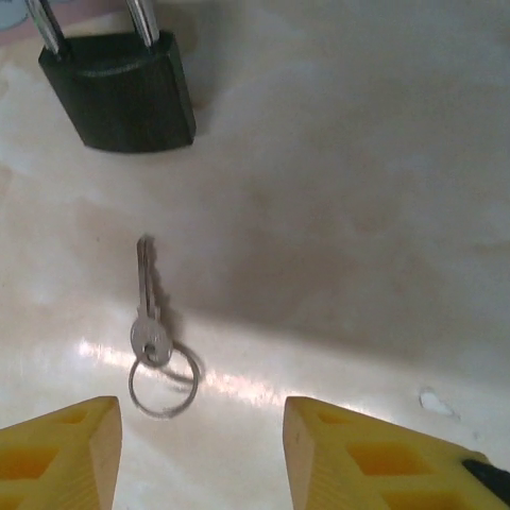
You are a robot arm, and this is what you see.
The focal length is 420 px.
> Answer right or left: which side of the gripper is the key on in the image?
Left.
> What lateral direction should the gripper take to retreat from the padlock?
Right.
